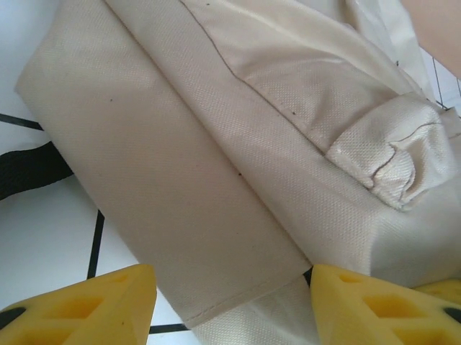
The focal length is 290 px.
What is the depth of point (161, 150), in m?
0.125
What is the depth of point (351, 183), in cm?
10.5
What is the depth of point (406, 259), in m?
0.104
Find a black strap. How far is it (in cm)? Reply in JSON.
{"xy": [29, 169], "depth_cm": 13.4}
